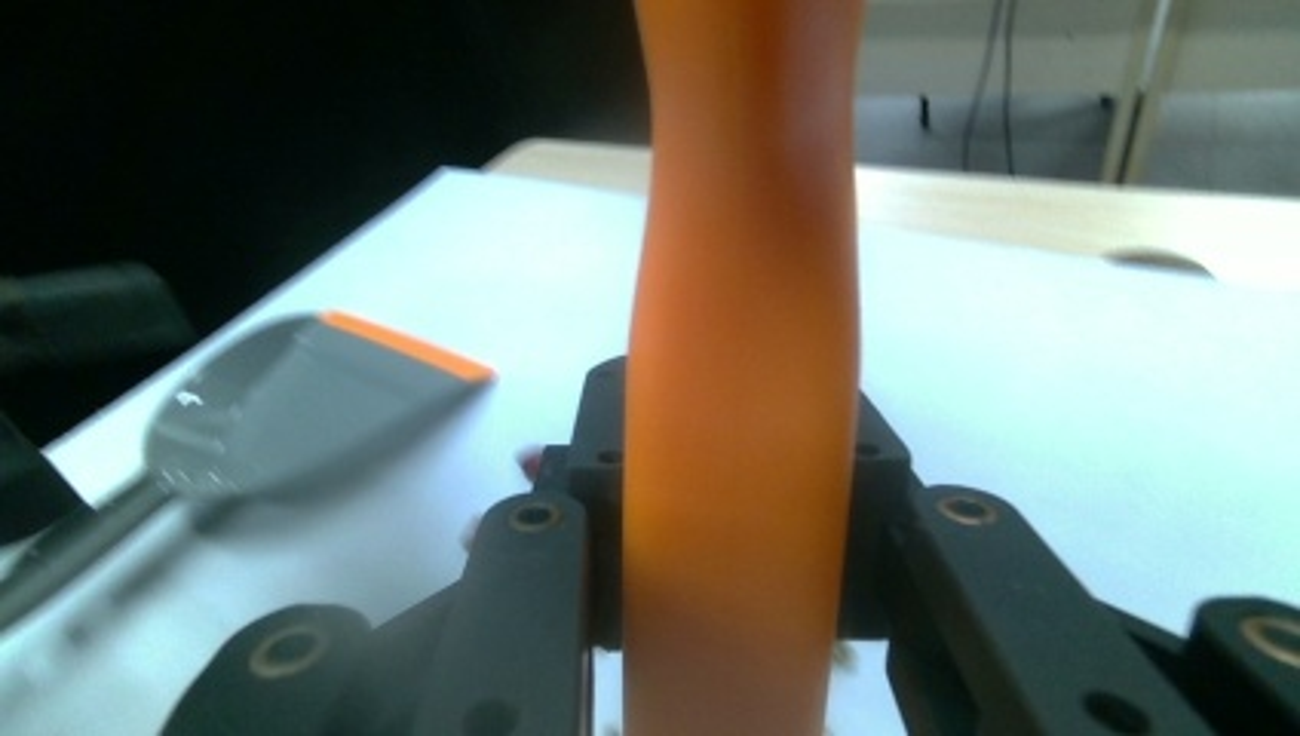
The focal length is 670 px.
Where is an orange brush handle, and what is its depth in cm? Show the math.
Position in the image: (743, 357)
Edges: (628, 364), (858, 371)
Size in the image = sqrt((858 - 628)^2 + (371 - 364)^2) = 230 px
Physical size: about 2.4 cm
Depth = focal length * physical size / size in the image = 670 * 2.4 / 230 = 7.0 cm
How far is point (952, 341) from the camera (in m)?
0.312
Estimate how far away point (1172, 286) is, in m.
0.303
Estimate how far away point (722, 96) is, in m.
0.062
